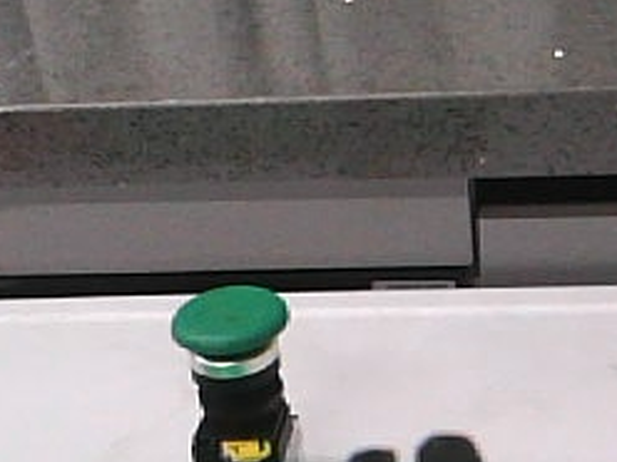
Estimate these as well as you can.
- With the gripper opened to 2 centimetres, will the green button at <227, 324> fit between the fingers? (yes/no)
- No
